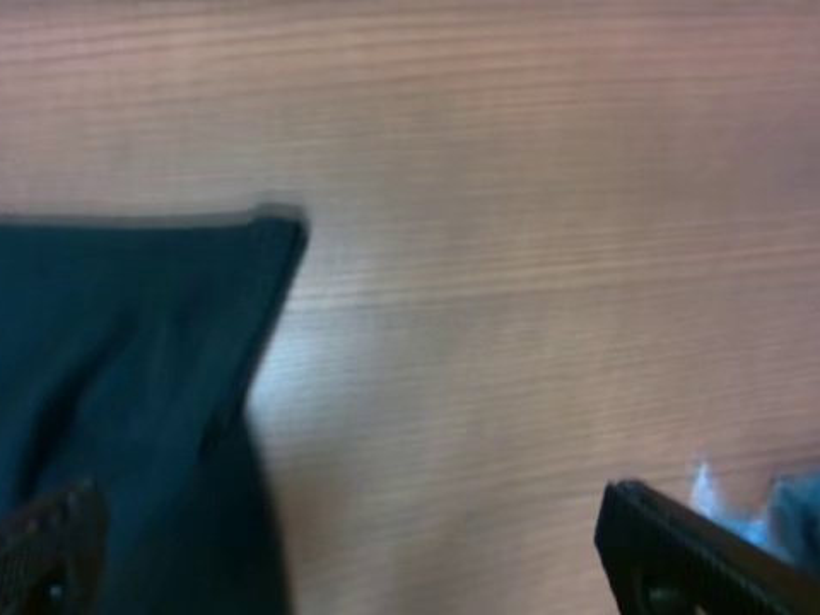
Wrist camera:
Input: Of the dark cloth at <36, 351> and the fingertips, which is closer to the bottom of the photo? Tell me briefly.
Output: The fingertips are closer to the bottom edge than the dark cloth at <36, 351>.
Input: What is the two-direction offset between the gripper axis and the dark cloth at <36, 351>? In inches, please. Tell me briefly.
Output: You'd move 5.2 inches left and 1.6 inches down.
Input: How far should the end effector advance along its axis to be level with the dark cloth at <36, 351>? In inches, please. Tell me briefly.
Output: I'd say 5.0 inches.
